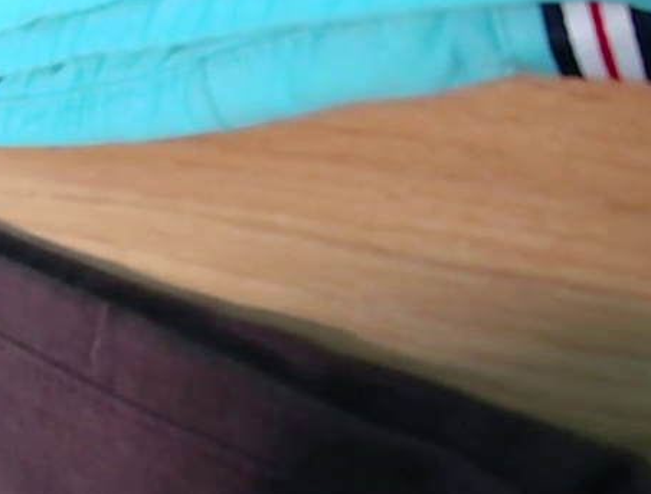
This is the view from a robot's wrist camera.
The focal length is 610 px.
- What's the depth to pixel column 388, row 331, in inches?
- Somewhere near 4.2 inches.
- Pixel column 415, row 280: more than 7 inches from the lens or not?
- No.
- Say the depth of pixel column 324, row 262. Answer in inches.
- Roughly 4.5 inches.
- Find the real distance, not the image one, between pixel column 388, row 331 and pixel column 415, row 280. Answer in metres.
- Estimated: 0.010 metres.
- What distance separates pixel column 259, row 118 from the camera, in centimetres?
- Approximately 11.5 centimetres.
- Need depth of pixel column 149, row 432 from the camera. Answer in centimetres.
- Estimated at 11.9 centimetres.
